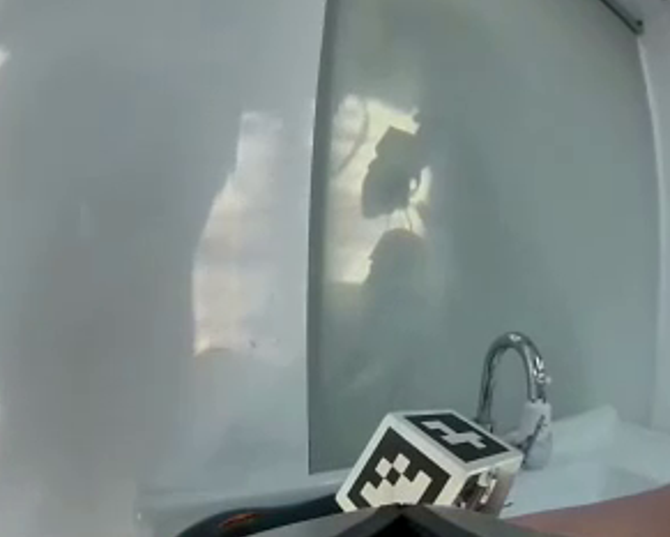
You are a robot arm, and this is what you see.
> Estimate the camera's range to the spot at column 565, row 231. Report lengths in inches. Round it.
Maybe 36in.
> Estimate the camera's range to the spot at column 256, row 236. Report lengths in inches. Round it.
Maybe 19in.
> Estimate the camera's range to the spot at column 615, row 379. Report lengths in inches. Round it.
Maybe 39in.
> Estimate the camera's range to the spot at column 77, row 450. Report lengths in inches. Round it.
Maybe 15in.
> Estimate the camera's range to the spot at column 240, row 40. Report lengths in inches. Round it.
Maybe 20in.
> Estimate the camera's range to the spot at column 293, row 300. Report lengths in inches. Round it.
Maybe 19in.
